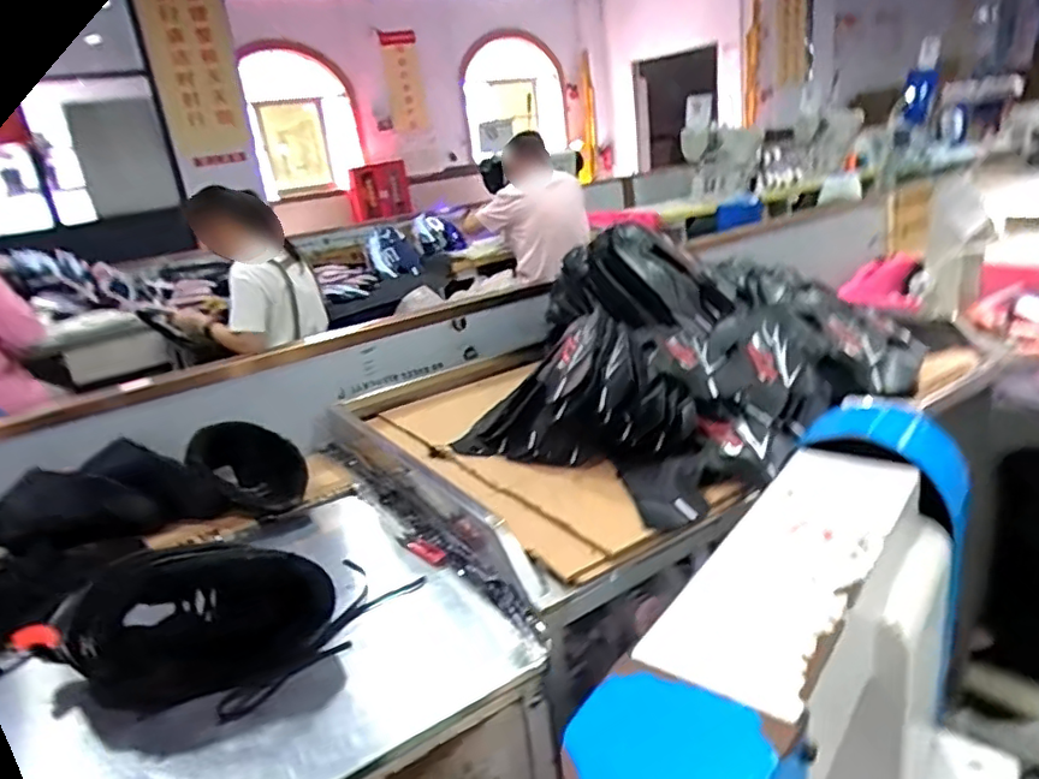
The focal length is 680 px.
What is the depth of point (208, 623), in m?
0.632
